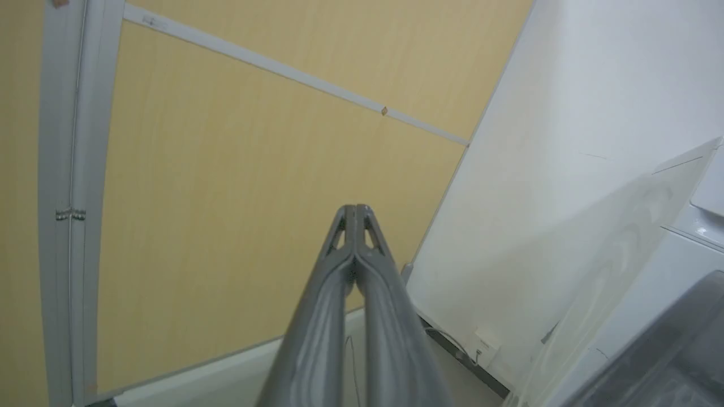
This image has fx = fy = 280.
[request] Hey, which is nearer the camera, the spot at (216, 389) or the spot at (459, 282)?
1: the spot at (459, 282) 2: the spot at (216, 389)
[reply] 2
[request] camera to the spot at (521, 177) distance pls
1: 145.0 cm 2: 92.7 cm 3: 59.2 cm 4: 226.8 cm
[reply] 2
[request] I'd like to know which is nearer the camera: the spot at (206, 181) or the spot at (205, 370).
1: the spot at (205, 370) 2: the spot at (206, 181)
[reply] 2
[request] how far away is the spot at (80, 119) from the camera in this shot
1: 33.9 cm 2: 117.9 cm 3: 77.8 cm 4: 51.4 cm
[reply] 1
